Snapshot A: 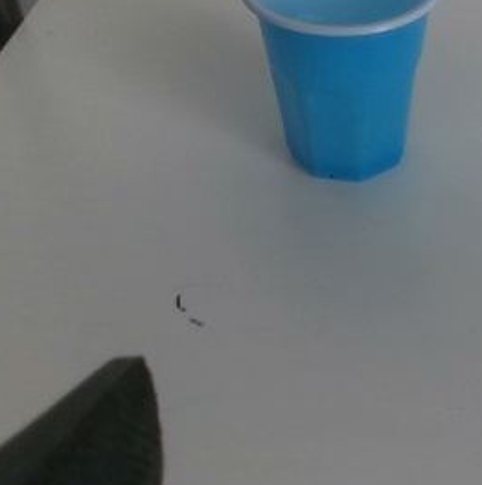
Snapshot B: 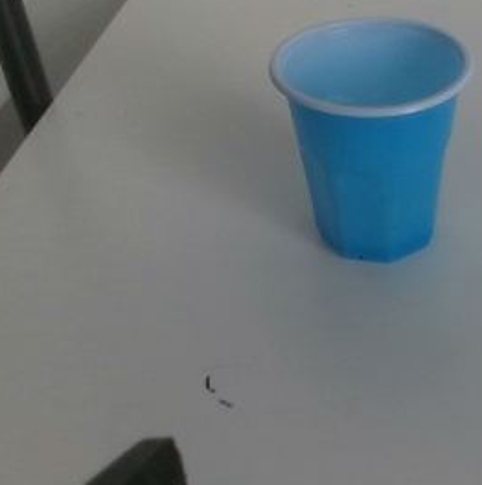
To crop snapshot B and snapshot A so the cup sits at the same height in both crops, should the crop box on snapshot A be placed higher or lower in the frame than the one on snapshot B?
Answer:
higher
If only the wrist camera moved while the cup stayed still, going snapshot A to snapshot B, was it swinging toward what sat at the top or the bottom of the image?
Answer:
the top
